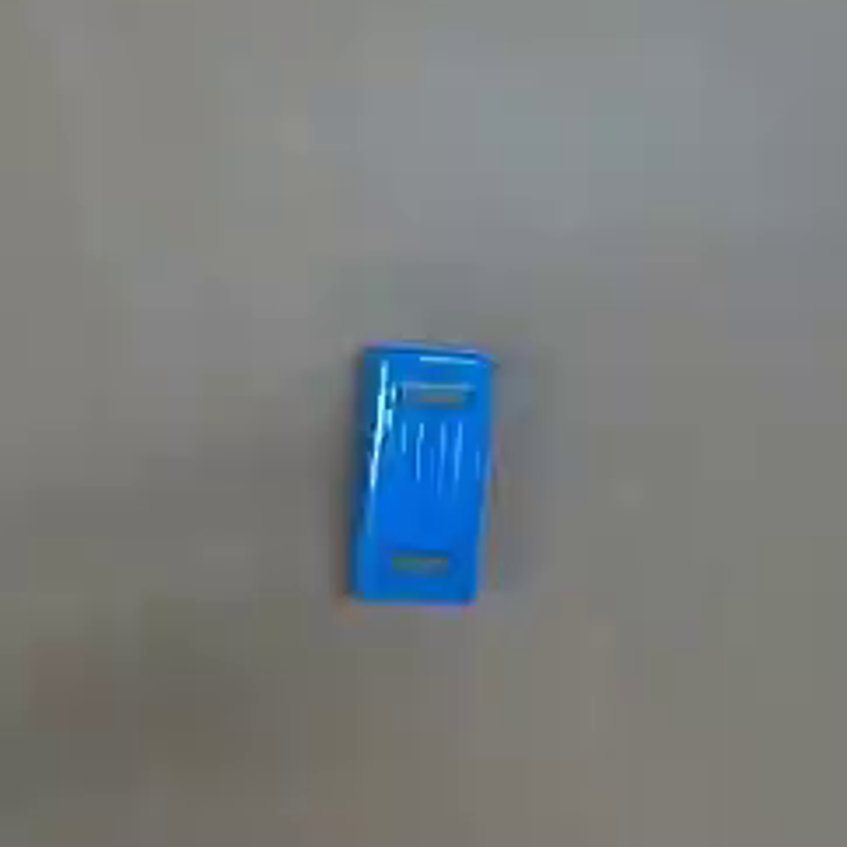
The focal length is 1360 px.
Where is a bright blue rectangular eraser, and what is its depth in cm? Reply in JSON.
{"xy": [428, 397], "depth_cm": 56.2}
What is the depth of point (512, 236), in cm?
59.2
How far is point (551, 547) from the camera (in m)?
0.608
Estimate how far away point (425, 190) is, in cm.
59.1
